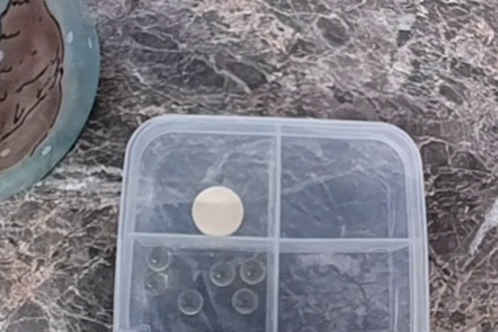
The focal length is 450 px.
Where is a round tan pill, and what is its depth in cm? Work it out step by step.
Location: (216, 207)
Opposite edges: (191, 211), (243, 211)
Size in the image = 243 − 191 = 52 px
True size ≈ 1.2 cm
Depth = focal length × true size / size in the image = 450 × 1.2 / 52 = 10.4 cm
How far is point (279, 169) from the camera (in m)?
0.107
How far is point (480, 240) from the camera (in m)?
0.112
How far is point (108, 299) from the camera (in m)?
0.104
